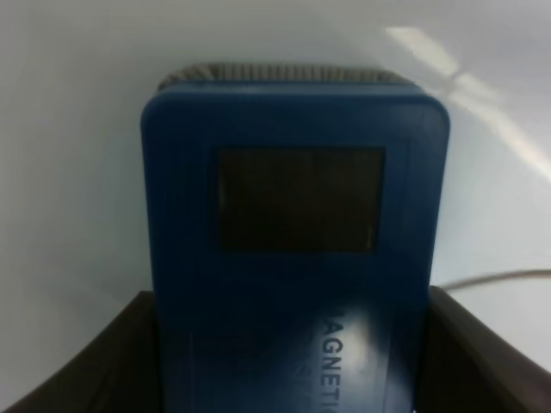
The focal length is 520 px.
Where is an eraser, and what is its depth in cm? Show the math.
Location: (294, 215)
Edges: (151, 246), (433, 246)
Apparent size = 433 - 151 = 282 px
Physical size ~ 5.5 cm
Distance from the camera = focal length * physical size / apparent size = 520 * 5.5 / 282 = 10.1 cm
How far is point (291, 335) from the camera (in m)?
0.107
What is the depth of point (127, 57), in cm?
12.4
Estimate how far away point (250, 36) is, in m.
0.124
